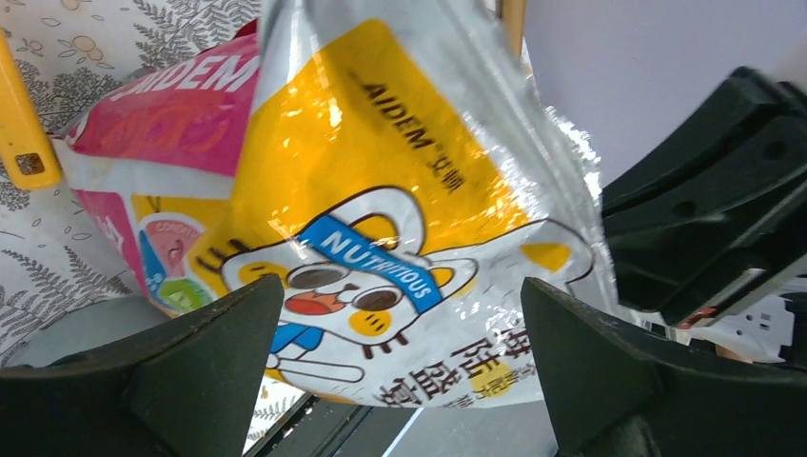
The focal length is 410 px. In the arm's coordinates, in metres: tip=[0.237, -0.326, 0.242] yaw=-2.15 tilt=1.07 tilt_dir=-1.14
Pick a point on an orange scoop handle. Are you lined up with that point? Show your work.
Orange scoop handle: at (19, 124)
Going straight down, the gripper lands at: (389, 282)
Offset right in the image ≈ -0.098 m
Offset up in the image ≈ 0.076 m
Image right, in the arm's axes = (cos(yaw), sin(yaw)) = (cos(-2.15), sin(-2.15)) = (-0.547, -0.837)
Image up, in the arm's axes = (-sin(yaw), cos(yaw)) = (0.837, -0.547)
Move = offset right × image right + offset up × image up = -0.098 × (-0.547, -0.837) + 0.076 × (0.837, -0.547) = (0.117, 0.040) m
Target = tip + move = (0.237, -0.326) + (0.117, 0.040) = (0.354, -0.286) m
Distance to move = √(0.117² + 0.040²) = 0.124 m
Lined up (within 0.02 m)? 0.124 ≥ 0.02, so no
